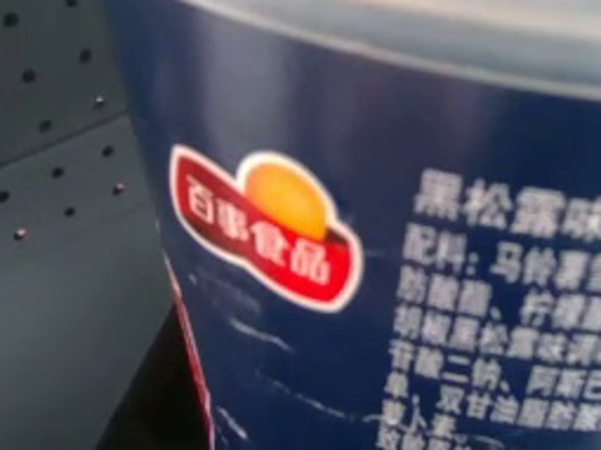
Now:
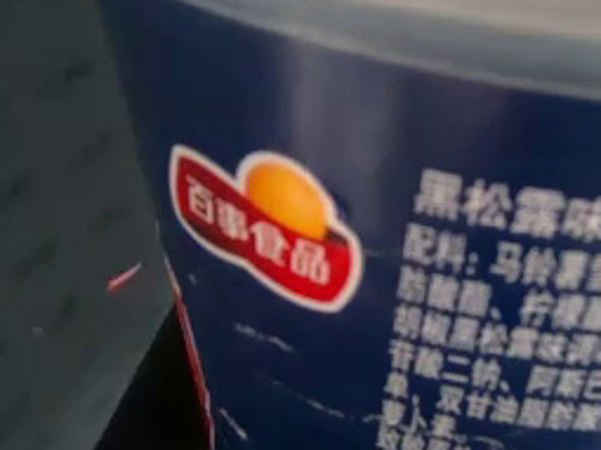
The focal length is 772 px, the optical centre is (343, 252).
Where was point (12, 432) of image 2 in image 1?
[91, 128]
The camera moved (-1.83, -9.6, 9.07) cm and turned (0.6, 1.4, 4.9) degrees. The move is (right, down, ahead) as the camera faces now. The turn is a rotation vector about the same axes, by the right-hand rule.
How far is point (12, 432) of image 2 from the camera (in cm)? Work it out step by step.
Same point in image 1: (91, 128)
Lens distortion: small
Corrected for the turn = (91, 128) rotated by (-0.6, -1.4, -4.9) degrees = (61, 158)
Disparity in y = 158 - 432 = -274 px
Pixels from centre = 158 - 252 = -94 px
Depth = (focal length · move down - pixels from centre · move ahead) / disparity = (772 · (-9.6) - (-94) · 9.07) / (-274) = (-7411.2 - (-852.58)) / (-274) = -6558.62 / (-274) = 23.9 cm
